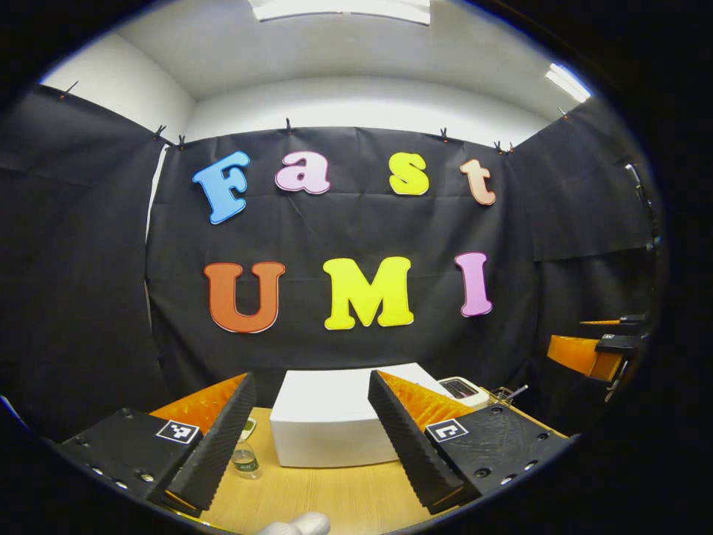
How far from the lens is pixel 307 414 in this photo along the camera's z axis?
35.7 cm

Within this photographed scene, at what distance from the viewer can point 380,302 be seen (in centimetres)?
84.1

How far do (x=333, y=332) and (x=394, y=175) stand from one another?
2.405 feet

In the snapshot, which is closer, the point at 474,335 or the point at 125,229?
the point at 125,229

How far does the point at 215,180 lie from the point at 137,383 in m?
0.963

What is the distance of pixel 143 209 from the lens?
23.49 inches

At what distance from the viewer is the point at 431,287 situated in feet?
2.899

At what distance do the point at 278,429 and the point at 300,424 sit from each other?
0.046 metres

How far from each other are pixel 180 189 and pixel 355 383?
1.012m

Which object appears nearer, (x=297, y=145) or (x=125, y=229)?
(x=125, y=229)

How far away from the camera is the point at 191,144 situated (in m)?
0.750

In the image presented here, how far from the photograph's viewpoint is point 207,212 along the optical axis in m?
0.750

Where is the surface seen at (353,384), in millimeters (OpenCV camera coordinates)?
(5, 314, 501)

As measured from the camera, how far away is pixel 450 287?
875 mm

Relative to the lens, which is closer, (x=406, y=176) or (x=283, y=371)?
(x=283, y=371)

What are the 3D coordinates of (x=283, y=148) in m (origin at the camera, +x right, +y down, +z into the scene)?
(-0.284, -0.569, 0.846)

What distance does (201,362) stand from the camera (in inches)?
26.27
